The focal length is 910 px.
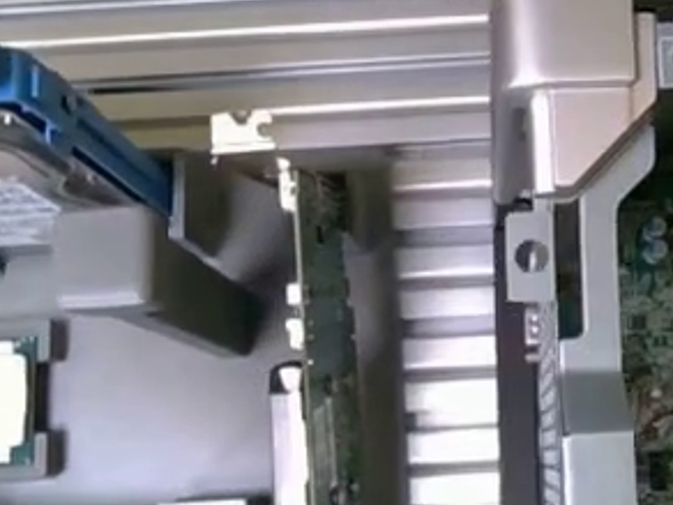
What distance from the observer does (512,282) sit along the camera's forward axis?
23.4 centimetres

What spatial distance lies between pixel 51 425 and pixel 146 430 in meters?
0.040

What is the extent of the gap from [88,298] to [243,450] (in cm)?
14.3

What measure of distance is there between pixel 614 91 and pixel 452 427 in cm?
19.3

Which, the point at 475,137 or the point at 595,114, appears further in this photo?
the point at 475,137

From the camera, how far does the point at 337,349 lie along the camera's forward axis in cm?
34.6

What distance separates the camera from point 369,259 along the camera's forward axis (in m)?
0.402

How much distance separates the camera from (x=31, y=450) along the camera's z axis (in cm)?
39.1

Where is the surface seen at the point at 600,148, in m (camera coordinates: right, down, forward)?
(0.067, -0.027, 0.225)

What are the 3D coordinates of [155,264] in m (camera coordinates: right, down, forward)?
(-0.050, 0.003, 0.268)

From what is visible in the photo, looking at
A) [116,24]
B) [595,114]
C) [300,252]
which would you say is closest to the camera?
[595,114]

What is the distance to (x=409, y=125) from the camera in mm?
413

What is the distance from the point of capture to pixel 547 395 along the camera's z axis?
0.287 meters

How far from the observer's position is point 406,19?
0.424m

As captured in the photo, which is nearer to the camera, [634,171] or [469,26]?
[634,171]

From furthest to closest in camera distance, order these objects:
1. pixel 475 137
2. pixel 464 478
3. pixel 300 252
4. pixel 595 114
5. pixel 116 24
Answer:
pixel 116 24
pixel 475 137
pixel 464 478
pixel 300 252
pixel 595 114

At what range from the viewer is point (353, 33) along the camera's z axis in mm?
428

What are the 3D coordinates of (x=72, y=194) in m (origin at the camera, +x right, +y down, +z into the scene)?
(-0.091, -0.020, 0.338)

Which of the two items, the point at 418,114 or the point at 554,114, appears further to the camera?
the point at 418,114

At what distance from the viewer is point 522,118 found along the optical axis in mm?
247

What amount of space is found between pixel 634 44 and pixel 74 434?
285 millimetres

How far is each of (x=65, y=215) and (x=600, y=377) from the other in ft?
0.513

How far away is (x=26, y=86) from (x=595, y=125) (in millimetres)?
160
